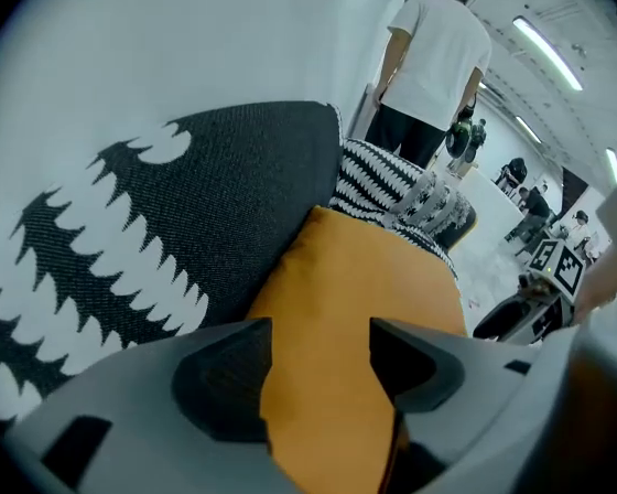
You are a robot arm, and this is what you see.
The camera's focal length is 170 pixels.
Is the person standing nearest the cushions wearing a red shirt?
No, it's white
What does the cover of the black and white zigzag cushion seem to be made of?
It seems to be made of knitted fabric.
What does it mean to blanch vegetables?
Boil briefly, then cool in ice water
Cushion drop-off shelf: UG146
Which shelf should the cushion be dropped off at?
The cushion should go to shelf UG146.
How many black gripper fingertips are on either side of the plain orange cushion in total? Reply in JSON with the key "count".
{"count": 2}
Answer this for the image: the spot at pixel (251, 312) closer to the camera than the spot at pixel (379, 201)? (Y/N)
Y
